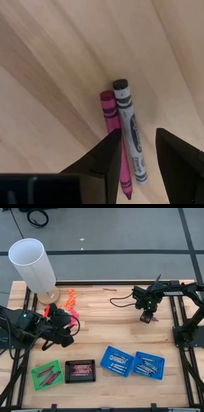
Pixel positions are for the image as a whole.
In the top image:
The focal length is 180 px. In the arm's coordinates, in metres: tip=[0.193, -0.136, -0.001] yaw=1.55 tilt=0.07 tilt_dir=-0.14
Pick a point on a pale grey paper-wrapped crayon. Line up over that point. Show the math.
Pale grey paper-wrapped crayon: at (131, 130)
Spot straight below the gripper: (139, 131)
Gap right in the image: about -0.005 m
Gap up in the image: about 0.002 m
Image right, in the arm's axes = (cos(yaw), sin(yaw)) = (cos(1.55), sin(1.55)) = (0.021, 1.000)
Image up, in the arm's axes = (-sin(yaw), cos(yaw)) = (-1.000, 0.021)
Move = gap right * image right + gap up * image up = -0.005 * (0.021, 1.000) + 0.002 * (-1.000, 0.021) = (-0.002, -0.005) m
New position = tip + move = (0.193, -0.136) + (-0.002, -0.005) = (0.191, -0.141) m
Length of the move = sqrt((-0.002)^2 + (-0.005)^2) = 0.005 m
Lined up before the move (within 0.02 m)? 0.005 < 0.02, so yes
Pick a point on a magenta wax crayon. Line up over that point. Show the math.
Magenta wax crayon: at (111, 120)
Spot straight below the gripper: (139, 131)
Gap right in the image: about -0.016 m
Gap up in the image: about 0.009 m
Image right, in the arm's axes = (cos(yaw), sin(yaw)) = (cos(1.55), sin(1.55)) = (0.021, 1.000)
Image up, in the arm's axes = (-sin(yaw), cos(yaw)) = (-1.000, 0.021)
Move = gap right * image right + gap up * image up = -0.016 * (0.021, 1.000) + 0.009 * (-1.000, 0.021) = (-0.009, -0.016) m
New position = tip + move = (0.193, -0.136) + (-0.009, -0.016) = (0.184, -0.152) m
Length of the move = sqrt((-0.009)^2 + (-0.016)^2) = 0.018 m
Lined up before the move (within 0.02 m)? 0.018 < 0.02, so yes
